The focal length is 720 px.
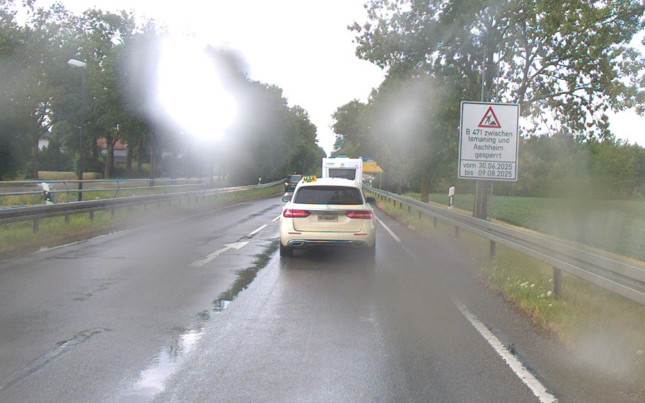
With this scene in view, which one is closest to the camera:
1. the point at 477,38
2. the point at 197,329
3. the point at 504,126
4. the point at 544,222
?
the point at 197,329

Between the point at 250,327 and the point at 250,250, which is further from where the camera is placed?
the point at 250,250

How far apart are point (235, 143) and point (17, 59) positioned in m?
28.2

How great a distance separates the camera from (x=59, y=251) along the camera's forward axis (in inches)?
587

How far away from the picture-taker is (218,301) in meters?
8.96

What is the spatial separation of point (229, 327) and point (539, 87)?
2194 cm

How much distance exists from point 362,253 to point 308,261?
1.02m

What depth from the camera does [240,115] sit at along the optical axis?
228 feet

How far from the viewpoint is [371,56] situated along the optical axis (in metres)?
29.3

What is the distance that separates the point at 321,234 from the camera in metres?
12.7

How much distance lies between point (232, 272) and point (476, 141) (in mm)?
14291

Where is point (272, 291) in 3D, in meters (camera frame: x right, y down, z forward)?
(-0.66, 1.15, 9.66)

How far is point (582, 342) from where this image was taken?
6.49 metres

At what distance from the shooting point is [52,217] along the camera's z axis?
18.0m

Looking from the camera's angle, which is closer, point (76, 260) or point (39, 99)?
point (76, 260)

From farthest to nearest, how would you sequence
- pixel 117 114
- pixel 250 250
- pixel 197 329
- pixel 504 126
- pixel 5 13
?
pixel 117 114
pixel 5 13
pixel 504 126
pixel 250 250
pixel 197 329

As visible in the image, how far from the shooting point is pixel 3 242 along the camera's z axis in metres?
15.3

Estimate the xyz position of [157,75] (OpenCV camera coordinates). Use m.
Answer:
(-12.58, -9.15, 55.05)

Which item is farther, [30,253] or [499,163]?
[499,163]

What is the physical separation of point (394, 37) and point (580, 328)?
22980 millimetres

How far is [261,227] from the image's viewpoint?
21.8m

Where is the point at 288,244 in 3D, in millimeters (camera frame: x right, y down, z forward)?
(-606, 734, 12878)

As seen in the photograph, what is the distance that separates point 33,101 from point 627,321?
5515 cm
